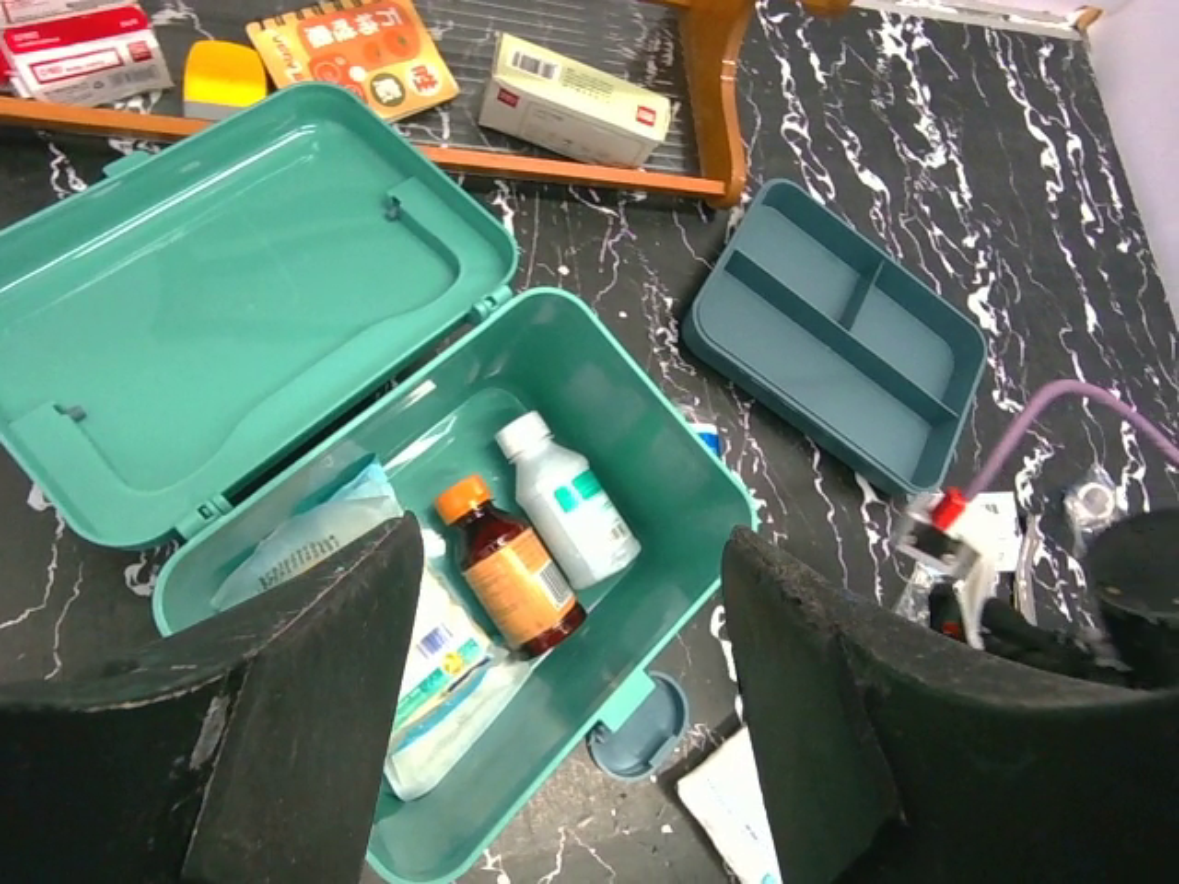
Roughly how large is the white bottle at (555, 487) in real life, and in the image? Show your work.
Real span ≈ 9.9 cm
Edges: (514, 421), (611, 575)
Apparent span = √((611 − 514)² + (575 − 421)²) = 182 px
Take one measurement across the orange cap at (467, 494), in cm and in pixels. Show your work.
Real span ≈ 2.9 cm
Edges: (439, 513), (485, 483)
Apparent span = √((485 − 439)² + (513 − 483)²) = 55 px
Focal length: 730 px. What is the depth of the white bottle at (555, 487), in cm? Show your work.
Distance from the camera = focal length × real span ÷ apparent span = 730 × 9.9 ÷ 182 = 39.7 cm
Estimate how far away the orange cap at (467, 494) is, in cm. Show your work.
Distance from the camera = focal length × real span ÷ apparent span = 730 × 2.9 ÷ 55 = 38.5 cm
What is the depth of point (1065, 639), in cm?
35.1
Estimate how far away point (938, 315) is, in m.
0.550
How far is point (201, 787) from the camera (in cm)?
6.5
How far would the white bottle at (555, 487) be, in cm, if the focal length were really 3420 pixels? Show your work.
Distance from the camera = focal length × real span ÷ apparent span = 3420 × 9.9 ÷ 182 = 186.0 cm
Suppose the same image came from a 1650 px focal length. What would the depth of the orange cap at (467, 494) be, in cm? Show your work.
Distance from the camera = focal length × real span ÷ apparent span = 1650 × 2.9 ÷ 55 = 87.0 cm
